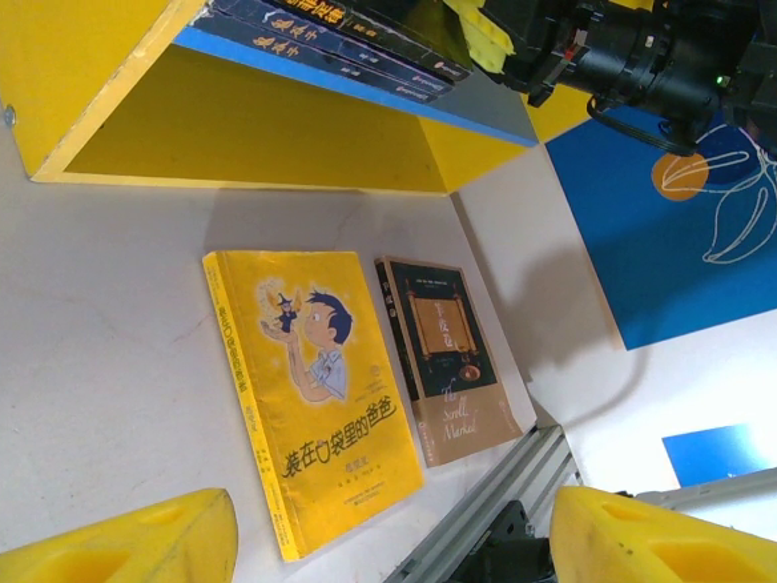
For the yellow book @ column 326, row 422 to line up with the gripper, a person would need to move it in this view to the right.
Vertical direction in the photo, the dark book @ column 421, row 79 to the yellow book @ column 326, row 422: down.
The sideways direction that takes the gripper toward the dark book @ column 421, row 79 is right.
